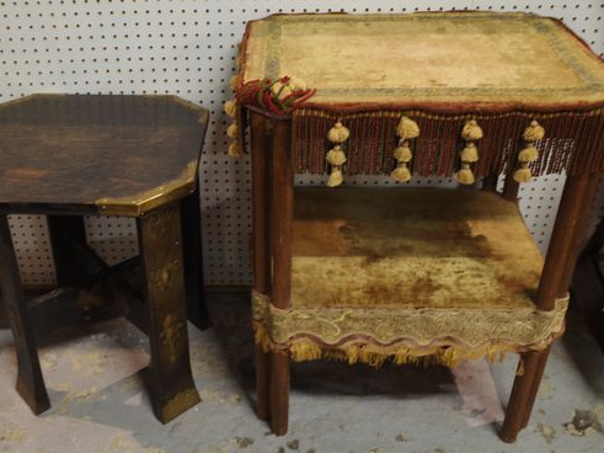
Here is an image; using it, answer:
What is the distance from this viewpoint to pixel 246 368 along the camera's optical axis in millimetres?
2287

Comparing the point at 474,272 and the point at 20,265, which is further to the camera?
the point at 20,265

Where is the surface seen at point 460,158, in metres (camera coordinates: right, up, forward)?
(0.34, 0.15, 1.50)

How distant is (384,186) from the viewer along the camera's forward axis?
2364 mm

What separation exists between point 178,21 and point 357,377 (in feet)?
4.05

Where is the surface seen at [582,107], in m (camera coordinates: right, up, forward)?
(0.57, 0.24, 1.45)

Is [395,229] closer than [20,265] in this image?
Yes

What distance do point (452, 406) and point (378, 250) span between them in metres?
0.58

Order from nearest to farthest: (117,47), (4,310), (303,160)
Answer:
1. (303,160)
2. (117,47)
3. (4,310)

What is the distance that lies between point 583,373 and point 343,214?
968 mm

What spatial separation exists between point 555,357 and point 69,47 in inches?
73.4

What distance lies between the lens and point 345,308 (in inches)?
69.5

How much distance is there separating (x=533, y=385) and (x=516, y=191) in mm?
599

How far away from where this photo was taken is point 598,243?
96.5 inches

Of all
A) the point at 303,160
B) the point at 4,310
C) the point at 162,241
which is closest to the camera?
the point at 303,160

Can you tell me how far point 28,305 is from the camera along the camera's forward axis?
6.72ft

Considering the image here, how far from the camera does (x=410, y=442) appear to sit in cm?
204

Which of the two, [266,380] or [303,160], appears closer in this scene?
[303,160]

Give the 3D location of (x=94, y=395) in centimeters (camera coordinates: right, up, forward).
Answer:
(-65, -53, 216)

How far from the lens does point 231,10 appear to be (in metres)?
2.05

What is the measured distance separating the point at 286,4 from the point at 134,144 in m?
0.62

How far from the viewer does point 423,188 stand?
2250 mm

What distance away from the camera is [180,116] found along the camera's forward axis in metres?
2.02
